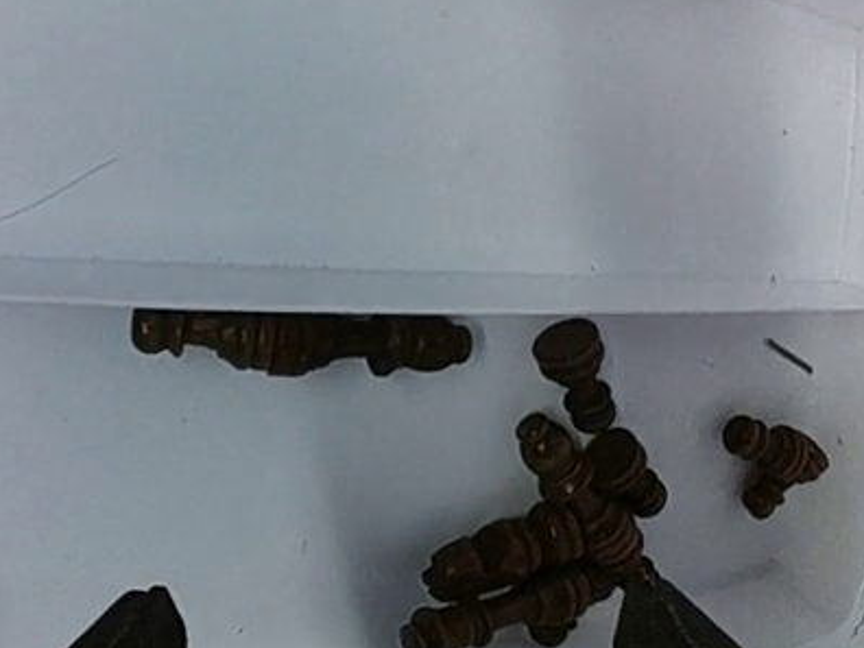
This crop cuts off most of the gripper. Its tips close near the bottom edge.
Query: Could you estimate how far the white ridged rectangular tray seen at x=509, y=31 is from the camera? (in inches) Return JSON.
Result: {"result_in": 6.2}
Query: In order to align with the white ridged rectangular tray, should the arm translate left or right? Return JSON.
Result: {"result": "right"}
Query: In the picture from the camera on the wrist, what's the up/down difference between the white ridged rectangular tray and the gripper's direction line? (in inches) Return JSON. Count up as positive.
Result: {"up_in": 2.5}
